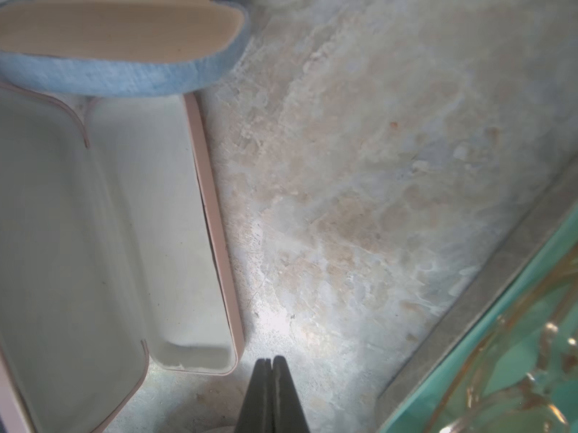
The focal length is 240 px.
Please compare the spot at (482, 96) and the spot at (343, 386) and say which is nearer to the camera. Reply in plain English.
That would be the spot at (482, 96).
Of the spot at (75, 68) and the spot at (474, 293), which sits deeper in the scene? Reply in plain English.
Probably the spot at (474, 293).
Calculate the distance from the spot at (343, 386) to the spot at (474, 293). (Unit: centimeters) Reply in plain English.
Roughly 9.0 cm.
